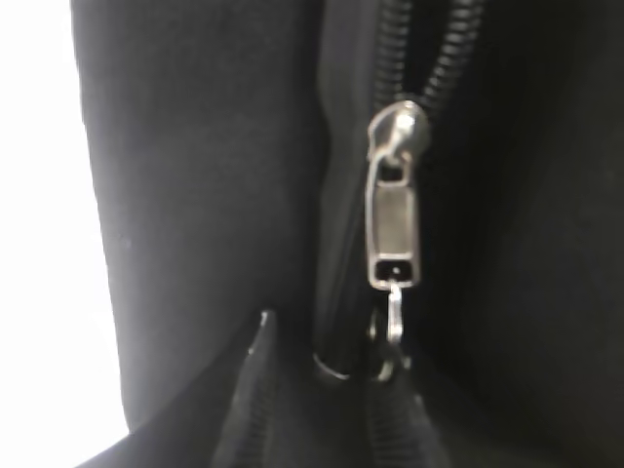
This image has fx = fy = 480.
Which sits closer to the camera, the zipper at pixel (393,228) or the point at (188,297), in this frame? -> That's the zipper at pixel (393,228).
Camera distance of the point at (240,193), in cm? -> Somewhere near 11.3 cm.
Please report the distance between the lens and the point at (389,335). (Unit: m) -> The depth is 0.100 m.
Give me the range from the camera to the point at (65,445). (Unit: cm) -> Depth: 17.1 cm.
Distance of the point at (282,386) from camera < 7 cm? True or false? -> false
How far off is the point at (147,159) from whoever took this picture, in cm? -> Looks like 11.4 cm.
